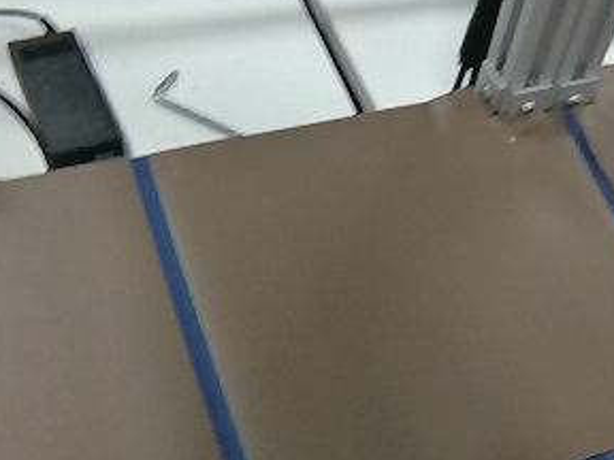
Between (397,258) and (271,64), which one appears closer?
(397,258)

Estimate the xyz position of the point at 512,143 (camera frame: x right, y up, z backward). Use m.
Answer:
(0.119, 0.050, -0.565)

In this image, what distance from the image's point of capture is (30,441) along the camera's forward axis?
439mm

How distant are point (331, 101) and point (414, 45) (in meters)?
0.09

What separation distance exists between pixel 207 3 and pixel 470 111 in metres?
0.24

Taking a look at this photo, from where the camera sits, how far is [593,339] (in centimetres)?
49.1

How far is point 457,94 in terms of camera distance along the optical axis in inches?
22.69

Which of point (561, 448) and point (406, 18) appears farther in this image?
point (406, 18)

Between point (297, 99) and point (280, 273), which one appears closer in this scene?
point (280, 273)

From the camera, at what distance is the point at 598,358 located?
485mm

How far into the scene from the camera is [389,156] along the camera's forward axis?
55.1 centimetres

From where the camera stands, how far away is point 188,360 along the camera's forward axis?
1.537 ft

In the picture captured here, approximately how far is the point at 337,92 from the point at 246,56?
0.07m

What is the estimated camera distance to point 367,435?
1.483 ft

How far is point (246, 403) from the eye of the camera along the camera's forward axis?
457mm

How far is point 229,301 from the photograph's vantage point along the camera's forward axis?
1.604 feet

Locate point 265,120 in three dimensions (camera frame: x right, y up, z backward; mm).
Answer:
(-27, 73, -657)

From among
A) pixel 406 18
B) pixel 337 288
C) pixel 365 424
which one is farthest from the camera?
pixel 406 18

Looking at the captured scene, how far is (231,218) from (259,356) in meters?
0.08

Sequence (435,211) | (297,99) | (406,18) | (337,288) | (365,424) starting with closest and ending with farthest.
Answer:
(365,424) < (337,288) < (435,211) < (297,99) < (406,18)

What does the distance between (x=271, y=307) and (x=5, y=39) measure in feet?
1.02

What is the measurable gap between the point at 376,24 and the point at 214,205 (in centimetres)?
26.5

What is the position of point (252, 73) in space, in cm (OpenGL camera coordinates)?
(-3.7, 10.8, -68.2)
